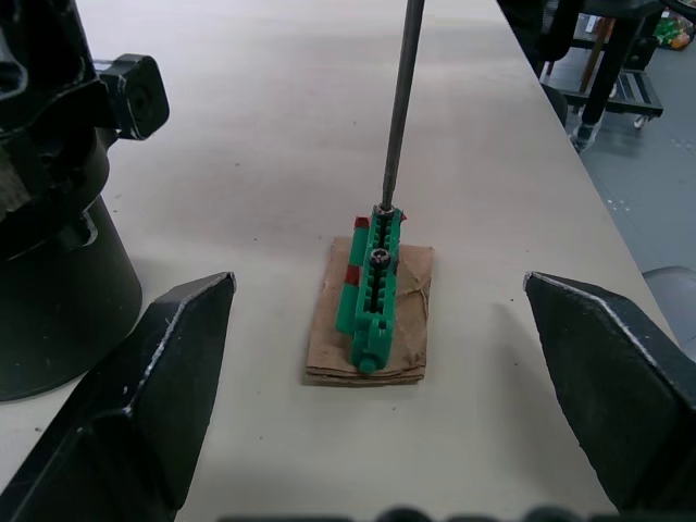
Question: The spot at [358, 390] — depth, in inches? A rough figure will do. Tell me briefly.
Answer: Approximately 4 inches.

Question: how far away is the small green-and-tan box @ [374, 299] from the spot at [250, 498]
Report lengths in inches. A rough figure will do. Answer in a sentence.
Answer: That's roughly 2 inches.

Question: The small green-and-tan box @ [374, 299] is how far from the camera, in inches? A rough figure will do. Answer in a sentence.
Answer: I'd estimate 4 inches.

